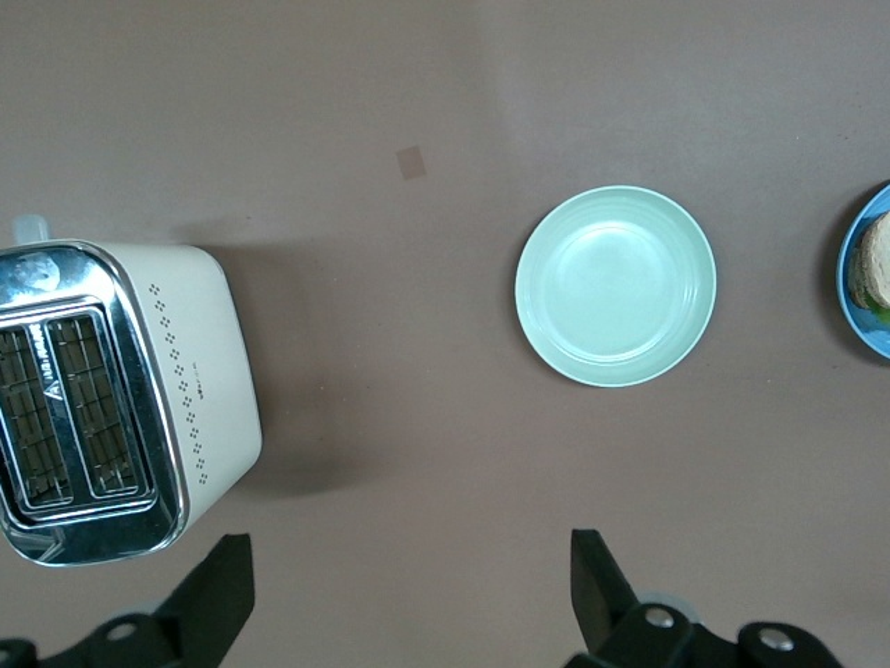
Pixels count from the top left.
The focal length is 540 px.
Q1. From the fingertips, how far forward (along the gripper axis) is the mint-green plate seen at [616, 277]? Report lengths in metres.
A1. 0.392 metres.

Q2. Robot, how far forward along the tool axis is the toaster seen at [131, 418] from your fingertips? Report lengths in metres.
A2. 0.232 metres.

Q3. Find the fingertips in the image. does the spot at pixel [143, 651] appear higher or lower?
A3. Lower.

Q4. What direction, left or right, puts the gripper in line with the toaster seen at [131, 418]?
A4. Left.

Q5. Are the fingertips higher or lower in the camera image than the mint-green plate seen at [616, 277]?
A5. Lower.

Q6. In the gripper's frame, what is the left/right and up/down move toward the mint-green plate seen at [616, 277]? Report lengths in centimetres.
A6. Right by 17.9 centimetres; up by 9.1 centimetres.

